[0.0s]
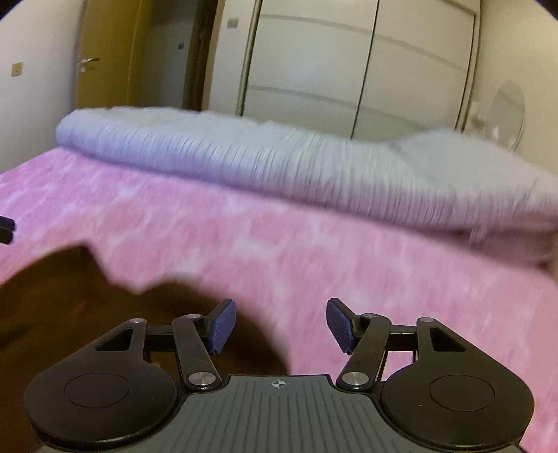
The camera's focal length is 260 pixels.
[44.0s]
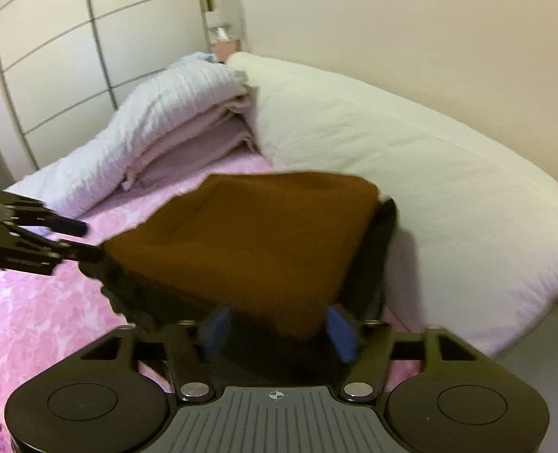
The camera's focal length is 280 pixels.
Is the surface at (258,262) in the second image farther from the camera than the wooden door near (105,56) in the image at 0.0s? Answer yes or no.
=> No.
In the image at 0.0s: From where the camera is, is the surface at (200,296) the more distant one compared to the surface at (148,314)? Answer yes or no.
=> Yes.
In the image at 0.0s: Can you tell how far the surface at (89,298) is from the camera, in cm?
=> 25.5
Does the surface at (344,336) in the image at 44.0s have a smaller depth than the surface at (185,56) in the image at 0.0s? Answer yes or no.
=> Yes.
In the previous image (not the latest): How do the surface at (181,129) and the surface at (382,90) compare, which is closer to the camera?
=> surface at (181,129)
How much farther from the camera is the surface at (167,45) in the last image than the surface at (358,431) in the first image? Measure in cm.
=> 152.6
